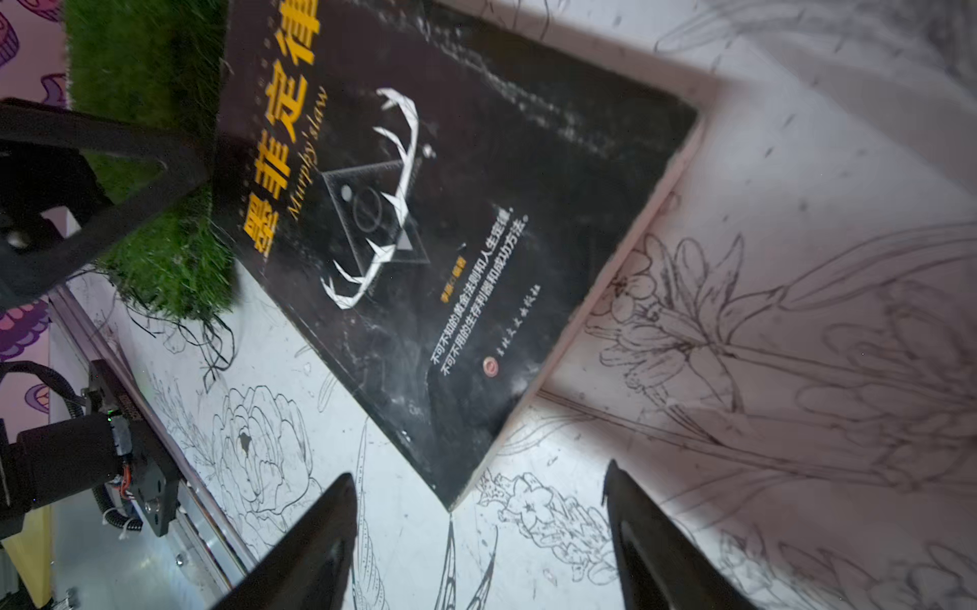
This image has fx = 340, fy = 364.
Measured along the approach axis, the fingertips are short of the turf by 192 millimetres.
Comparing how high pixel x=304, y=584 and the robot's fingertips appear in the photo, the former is lower.
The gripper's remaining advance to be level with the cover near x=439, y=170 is 66 millimetres.
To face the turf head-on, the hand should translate 202 millimetres left and 120 millimetres up.
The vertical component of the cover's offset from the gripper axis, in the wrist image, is 70 millimetres up.
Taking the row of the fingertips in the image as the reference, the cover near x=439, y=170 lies above it.
